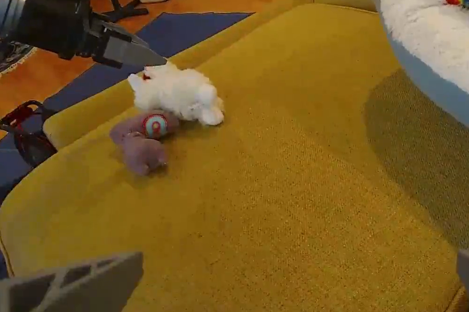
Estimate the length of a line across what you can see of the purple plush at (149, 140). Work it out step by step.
True size ~ 7.9 cm
Edges: (121, 153), (177, 128)
Size in pixels = sqrt((177 - 121)**2 + (153 - 128)**2) = 61 px
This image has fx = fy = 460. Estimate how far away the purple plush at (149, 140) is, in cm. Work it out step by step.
Depth = focal length * true size / size in pixels = 460 * 7.9 / 61 = 59.6 cm
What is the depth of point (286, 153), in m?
0.519
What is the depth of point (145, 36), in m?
2.707
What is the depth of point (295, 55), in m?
0.697
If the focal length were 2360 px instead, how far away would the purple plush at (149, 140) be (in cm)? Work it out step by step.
Depth = focal length * true size / size in pixels = 2360 * 7.9 / 61 = 305.6 cm
